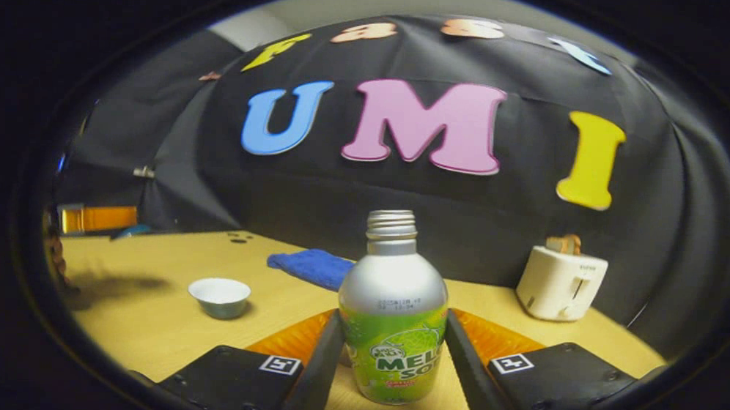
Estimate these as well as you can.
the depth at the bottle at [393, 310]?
About 10.7 cm
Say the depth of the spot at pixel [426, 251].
About 55.4 cm
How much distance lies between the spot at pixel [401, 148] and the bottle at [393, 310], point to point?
About 50.0 cm
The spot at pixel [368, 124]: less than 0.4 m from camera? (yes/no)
No
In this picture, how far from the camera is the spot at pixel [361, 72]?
About 58.0 cm
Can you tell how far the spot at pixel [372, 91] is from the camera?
About 56.8 cm
